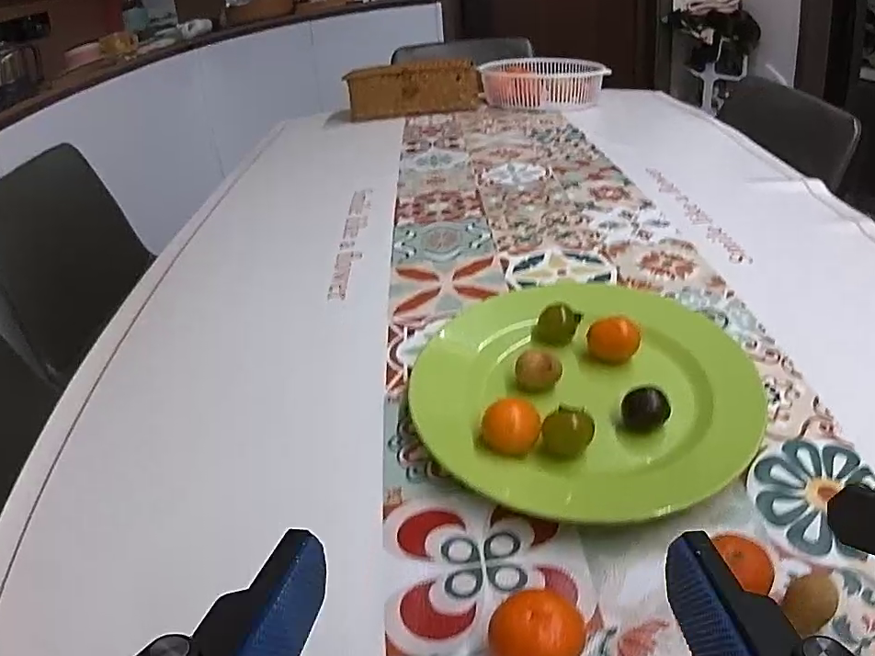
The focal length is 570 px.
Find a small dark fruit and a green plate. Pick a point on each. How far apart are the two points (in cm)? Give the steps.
Small dark fruit: pixel (642, 411), depth ≈ 31.3 cm
Green plate: pixel (627, 478), depth ≈ 28.8 cm
Difference across the image ≈ 3.7 cm
Depth difference = 31.3 - 28.8 = 2.5 cm
Distance = √(difference across the image² + depth difference²) = √(3.7² + 2.5²) = 4.5 cm
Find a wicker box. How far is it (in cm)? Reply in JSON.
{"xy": [417, 87], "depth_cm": 97.0}
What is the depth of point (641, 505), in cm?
26.6
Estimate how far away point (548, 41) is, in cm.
213.6
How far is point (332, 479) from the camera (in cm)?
31.4
